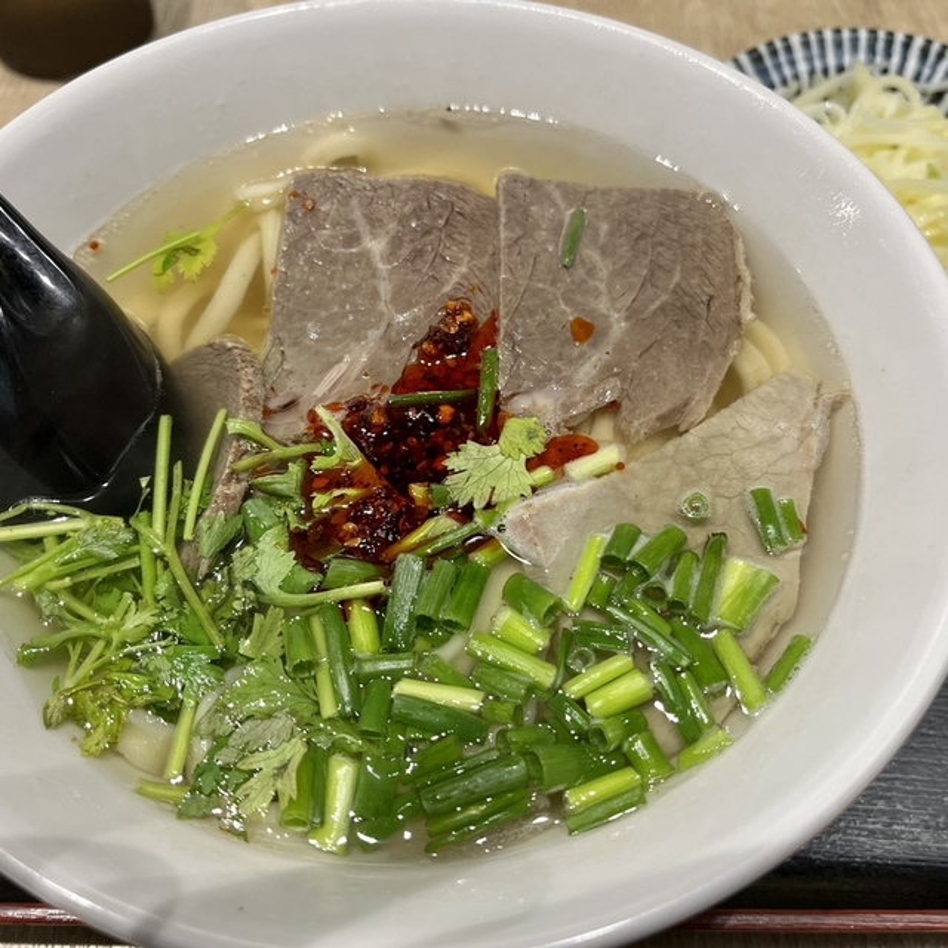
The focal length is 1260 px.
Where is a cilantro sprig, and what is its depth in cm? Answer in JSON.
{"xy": [181, 254], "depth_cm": 28.8}
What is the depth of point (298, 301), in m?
0.268
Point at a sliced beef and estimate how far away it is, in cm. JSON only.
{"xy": [689, 465], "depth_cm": 25.0}
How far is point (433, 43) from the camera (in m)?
0.270
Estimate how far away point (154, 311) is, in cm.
28.9
